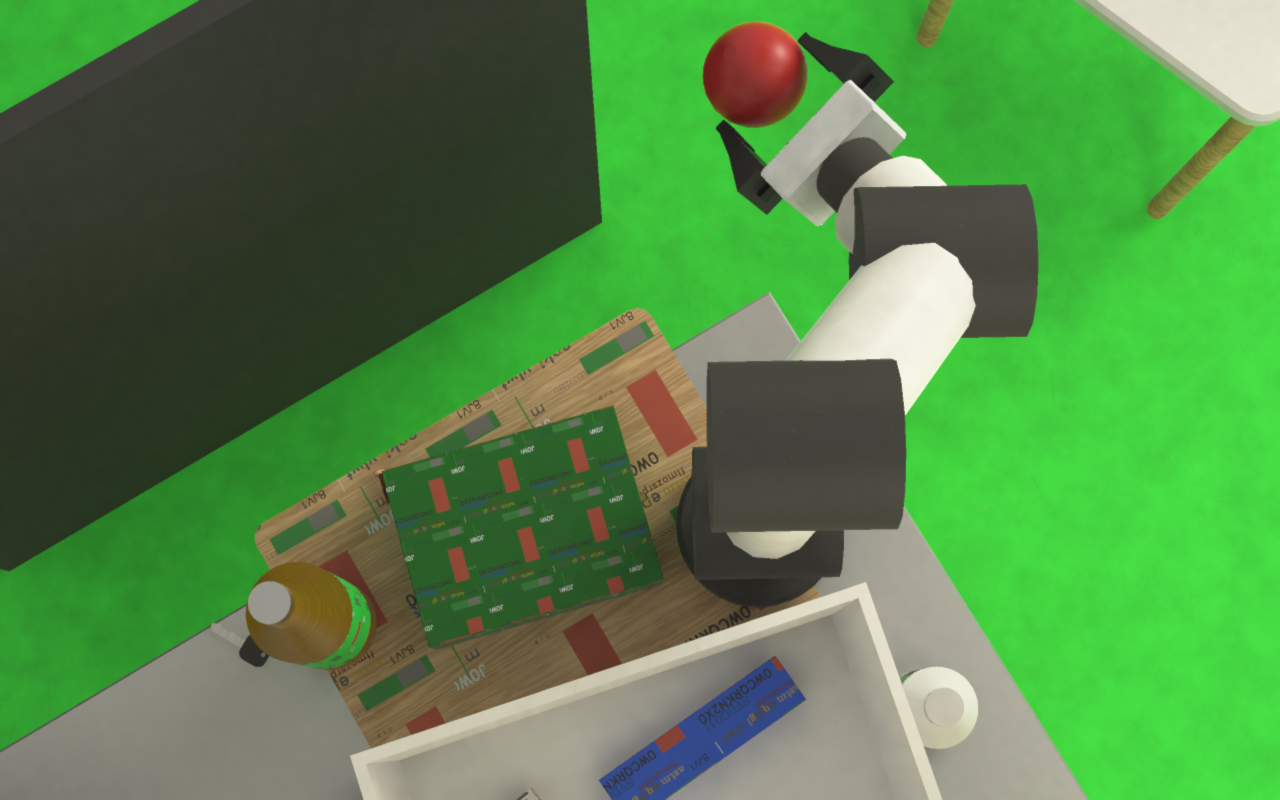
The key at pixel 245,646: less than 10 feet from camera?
yep
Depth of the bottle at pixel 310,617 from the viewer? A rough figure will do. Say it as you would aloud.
five feet
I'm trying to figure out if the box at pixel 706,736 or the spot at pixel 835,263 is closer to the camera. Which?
the box at pixel 706,736
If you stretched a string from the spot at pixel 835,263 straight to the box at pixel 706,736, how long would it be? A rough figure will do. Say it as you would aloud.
four feet
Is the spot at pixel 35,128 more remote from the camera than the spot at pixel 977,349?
nope
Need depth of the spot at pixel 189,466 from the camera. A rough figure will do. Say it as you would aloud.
nine feet
